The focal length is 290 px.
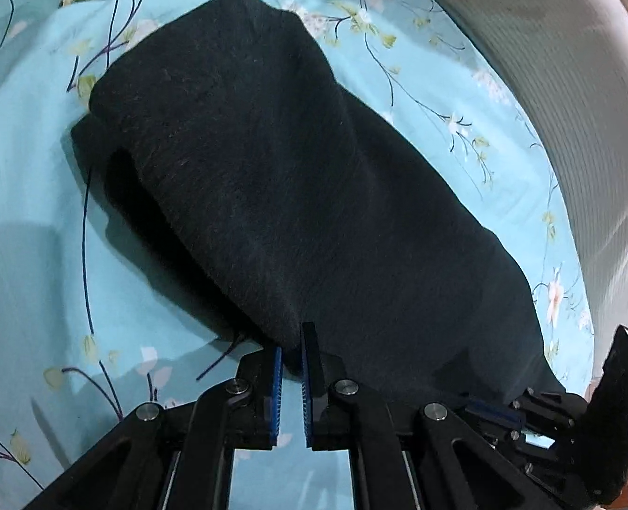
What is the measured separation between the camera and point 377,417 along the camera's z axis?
6.3cm

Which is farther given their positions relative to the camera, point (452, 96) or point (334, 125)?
point (452, 96)

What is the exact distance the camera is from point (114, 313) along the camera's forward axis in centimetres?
9.1

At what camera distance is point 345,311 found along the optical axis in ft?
0.48

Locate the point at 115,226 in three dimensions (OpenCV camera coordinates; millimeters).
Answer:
(-79, -12, 96)

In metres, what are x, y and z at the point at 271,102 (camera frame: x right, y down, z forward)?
(-0.017, -0.064, 0.108)

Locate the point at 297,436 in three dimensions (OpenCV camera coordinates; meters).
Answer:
(-0.007, 0.092, 0.126)

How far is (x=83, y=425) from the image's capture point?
2.85 inches

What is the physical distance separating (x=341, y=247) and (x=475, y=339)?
149mm

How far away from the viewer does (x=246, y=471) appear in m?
0.11

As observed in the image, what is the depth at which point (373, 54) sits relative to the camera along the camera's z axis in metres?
0.26

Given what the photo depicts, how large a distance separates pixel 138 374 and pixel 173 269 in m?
0.05

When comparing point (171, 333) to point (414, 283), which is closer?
point (171, 333)

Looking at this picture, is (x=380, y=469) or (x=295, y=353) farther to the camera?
(x=295, y=353)

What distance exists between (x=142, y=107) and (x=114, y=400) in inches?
4.29

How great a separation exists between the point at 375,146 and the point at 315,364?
13.2 centimetres

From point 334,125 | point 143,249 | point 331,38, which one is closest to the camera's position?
point 143,249

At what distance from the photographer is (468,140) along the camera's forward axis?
0.30 metres

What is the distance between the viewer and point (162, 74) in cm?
7.1

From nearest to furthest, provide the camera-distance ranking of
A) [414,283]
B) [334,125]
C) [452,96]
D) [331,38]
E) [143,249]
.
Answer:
[143,249]
[334,125]
[414,283]
[331,38]
[452,96]

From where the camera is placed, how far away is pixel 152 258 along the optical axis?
103 mm

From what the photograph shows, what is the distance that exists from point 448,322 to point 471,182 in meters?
0.19

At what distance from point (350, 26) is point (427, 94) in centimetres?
11.7
